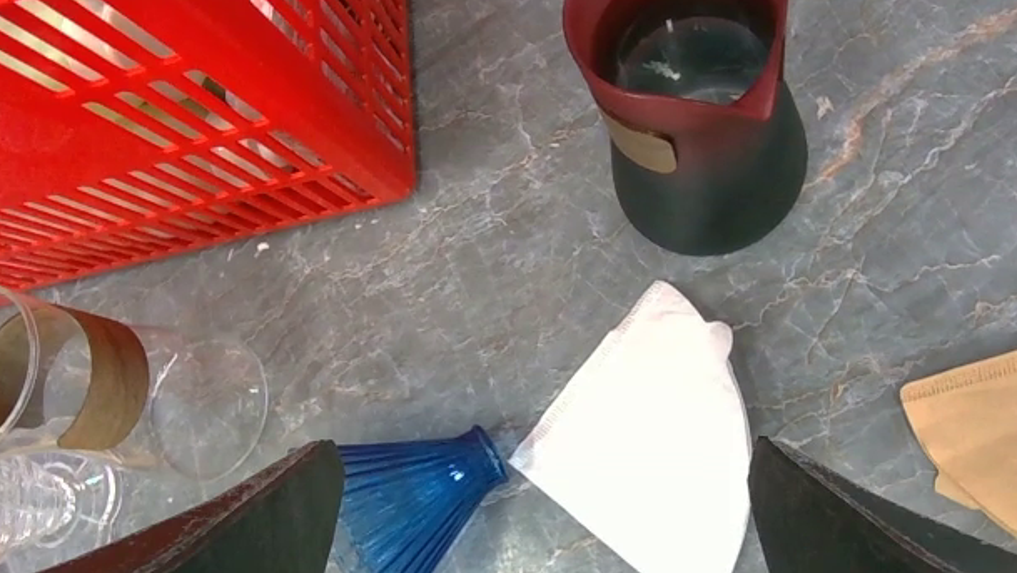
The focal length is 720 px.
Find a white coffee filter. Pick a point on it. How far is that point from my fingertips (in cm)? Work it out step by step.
Where the fingertips would meet: at (543, 459), depth ≈ 14.9 cm
White coffee filter: at (650, 448), depth ≈ 33.1 cm
Ahead = object depth − fingertip depth = 33.1 − 14.9 = 18.2 cm
Right of the fingertips ≈ 4.7 cm
Down from the fingertips ≈ 1.7 cm
Straight-line distance = √(ahead² + right² + down²) = √(18.2² + 4.7² + 1.7²) = 18.9 cm
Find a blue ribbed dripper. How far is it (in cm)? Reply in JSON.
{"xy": [408, 510], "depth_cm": 31.3}
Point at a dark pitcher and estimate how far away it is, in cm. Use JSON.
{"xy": [700, 114], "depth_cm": 22.7}
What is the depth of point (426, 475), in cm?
32.1
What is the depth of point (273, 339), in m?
0.41
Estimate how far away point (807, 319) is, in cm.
32.6
